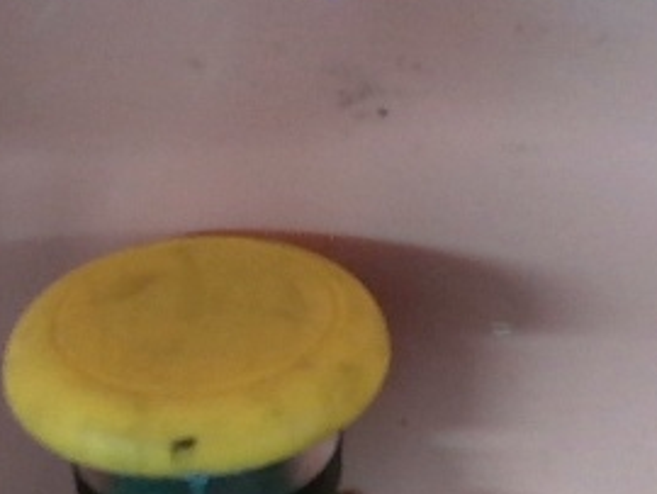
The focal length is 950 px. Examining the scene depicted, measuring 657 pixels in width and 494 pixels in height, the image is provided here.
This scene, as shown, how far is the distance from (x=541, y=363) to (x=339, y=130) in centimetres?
3.9

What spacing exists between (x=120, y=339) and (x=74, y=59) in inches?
1.33

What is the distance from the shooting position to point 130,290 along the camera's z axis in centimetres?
9.7

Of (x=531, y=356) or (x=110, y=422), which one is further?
(x=531, y=356)

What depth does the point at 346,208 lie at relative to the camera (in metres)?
0.110

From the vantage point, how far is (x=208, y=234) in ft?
0.366

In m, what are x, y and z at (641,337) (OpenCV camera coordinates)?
(0.038, 0.011, 0.114)

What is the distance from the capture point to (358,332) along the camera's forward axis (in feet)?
0.305

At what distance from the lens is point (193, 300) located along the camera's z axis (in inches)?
3.76

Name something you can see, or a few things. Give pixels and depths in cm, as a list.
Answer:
- button (203, 422): 8.2 cm

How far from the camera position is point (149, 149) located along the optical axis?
0.108 m

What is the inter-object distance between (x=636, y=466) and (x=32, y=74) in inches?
3.49

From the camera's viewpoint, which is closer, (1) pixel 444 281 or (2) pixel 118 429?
(2) pixel 118 429

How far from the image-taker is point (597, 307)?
113 millimetres

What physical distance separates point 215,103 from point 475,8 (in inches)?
1.18

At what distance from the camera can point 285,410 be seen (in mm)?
84

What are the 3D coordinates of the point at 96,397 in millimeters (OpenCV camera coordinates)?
(-21, 14, 84)
